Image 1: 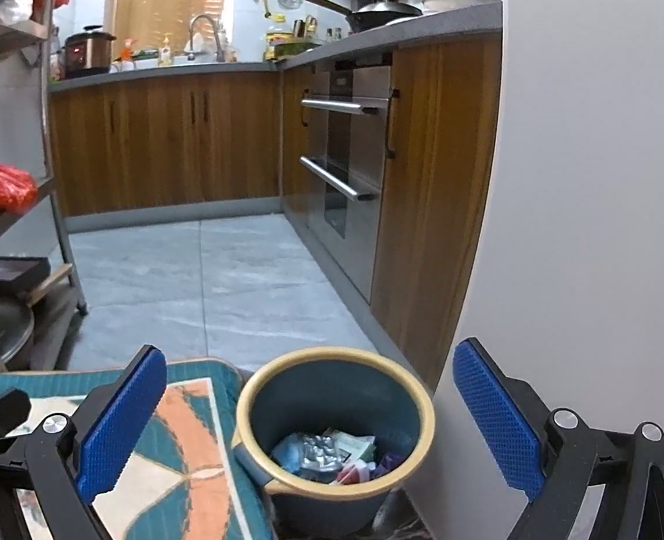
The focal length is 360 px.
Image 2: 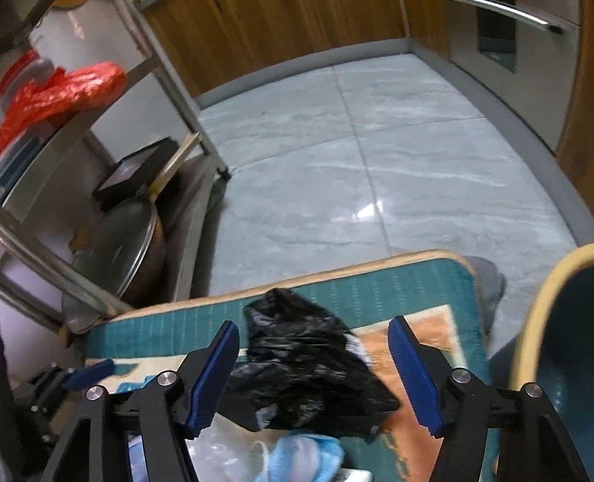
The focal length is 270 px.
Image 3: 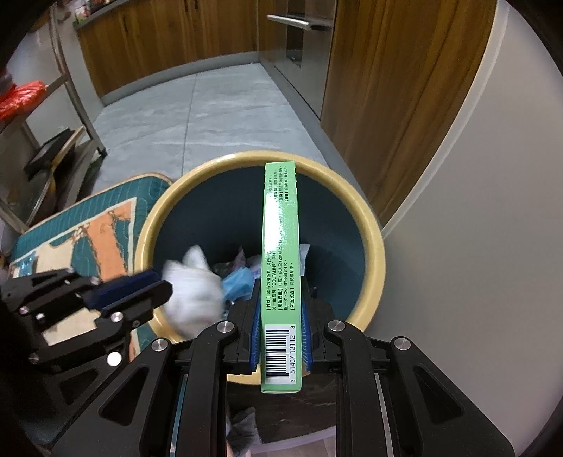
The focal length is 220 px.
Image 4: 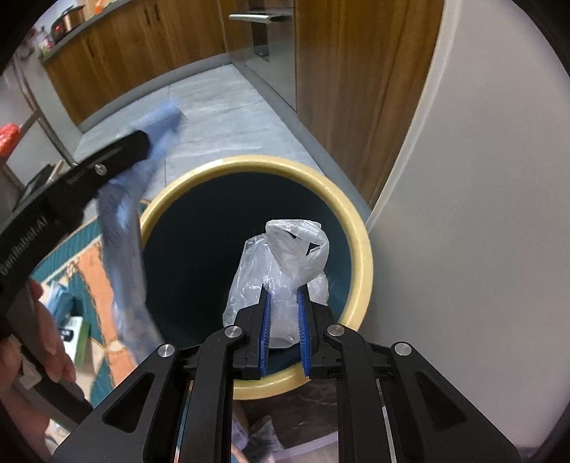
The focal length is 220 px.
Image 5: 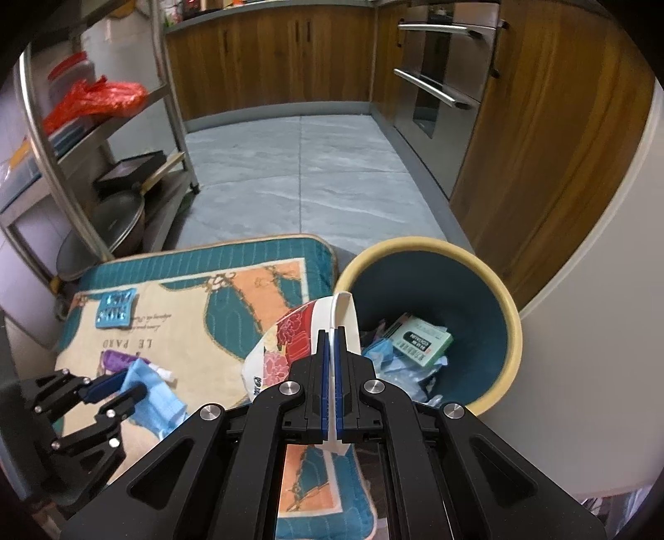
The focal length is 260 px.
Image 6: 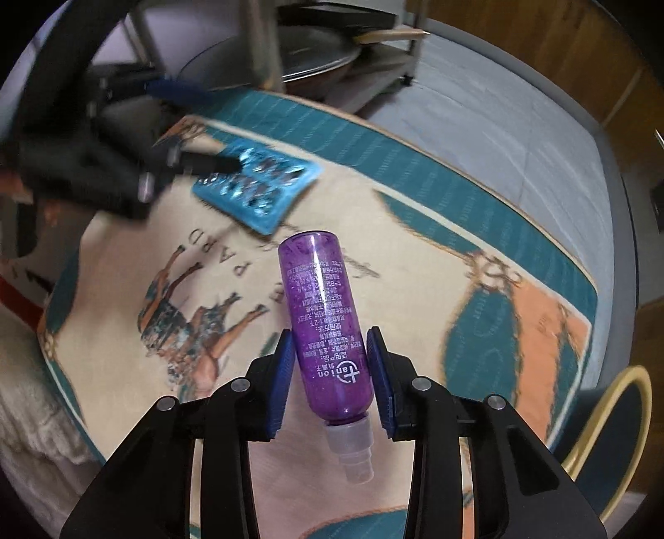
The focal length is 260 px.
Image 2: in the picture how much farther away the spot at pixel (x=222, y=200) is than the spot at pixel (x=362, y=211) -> 19.1 cm.
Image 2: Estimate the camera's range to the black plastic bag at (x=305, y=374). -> 14.0 cm.
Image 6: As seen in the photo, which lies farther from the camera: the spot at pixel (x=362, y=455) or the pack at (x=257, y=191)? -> The pack at (x=257, y=191).
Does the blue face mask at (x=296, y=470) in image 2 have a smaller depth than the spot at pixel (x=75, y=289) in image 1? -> Yes.
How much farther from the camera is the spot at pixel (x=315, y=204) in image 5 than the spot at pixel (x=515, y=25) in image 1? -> 57.3 cm.
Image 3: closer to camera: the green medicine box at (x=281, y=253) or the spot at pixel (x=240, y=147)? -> The green medicine box at (x=281, y=253).
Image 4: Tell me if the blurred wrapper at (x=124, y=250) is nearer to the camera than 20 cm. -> Yes.
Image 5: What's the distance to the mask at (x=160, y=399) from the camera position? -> 16.4 cm.
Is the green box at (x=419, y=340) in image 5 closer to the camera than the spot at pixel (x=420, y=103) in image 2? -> Yes.
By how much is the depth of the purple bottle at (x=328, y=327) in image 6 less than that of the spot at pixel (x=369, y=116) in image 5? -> 127.6 cm.
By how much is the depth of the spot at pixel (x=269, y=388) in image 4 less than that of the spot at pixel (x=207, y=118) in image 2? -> 113.7 cm.
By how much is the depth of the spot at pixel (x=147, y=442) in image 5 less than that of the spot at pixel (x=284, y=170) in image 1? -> 151.2 cm.
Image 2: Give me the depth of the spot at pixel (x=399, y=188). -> 59.2 cm.
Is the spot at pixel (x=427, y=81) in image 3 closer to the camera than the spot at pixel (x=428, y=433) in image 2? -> No.
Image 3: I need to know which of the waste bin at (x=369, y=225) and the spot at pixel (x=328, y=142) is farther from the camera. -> The spot at pixel (x=328, y=142).
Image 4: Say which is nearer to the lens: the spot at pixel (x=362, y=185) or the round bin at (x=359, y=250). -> The round bin at (x=359, y=250).
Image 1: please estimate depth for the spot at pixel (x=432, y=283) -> 66.0 cm.
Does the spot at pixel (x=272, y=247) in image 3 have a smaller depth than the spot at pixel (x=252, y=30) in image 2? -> Yes.
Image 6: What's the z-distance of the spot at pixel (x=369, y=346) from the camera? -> 10.7 cm.
